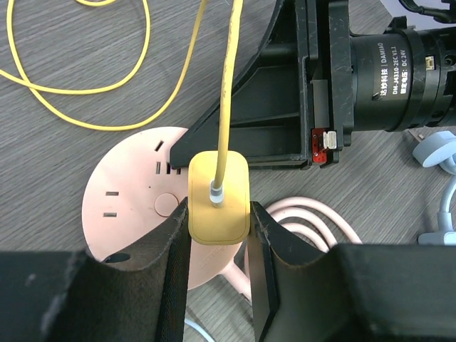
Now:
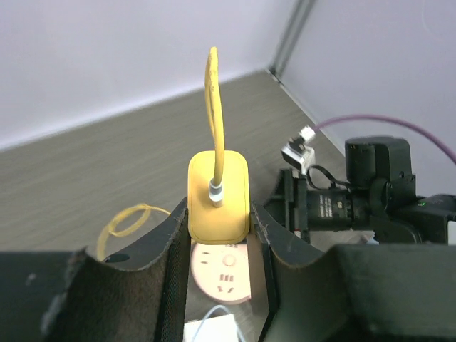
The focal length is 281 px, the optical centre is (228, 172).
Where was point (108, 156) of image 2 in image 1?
out of view
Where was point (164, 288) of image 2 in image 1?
on the gripper
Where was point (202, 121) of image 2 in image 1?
out of view
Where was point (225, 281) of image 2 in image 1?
hidden
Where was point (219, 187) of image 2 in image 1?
moved
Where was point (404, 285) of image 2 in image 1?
on the gripper
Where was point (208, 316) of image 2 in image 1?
hidden
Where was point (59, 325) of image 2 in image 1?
on the gripper
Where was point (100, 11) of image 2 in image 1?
out of view
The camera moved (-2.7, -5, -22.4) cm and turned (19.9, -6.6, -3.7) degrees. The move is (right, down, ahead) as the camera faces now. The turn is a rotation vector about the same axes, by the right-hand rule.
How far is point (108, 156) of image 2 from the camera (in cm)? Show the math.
In image 1: out of view, so can't triangulate
Estimated depth ≈ 46.7 cm
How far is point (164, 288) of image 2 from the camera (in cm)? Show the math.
In image 1: it moves with the camera, so can't triangulate
Estimated depth ≈ 7.6 cm
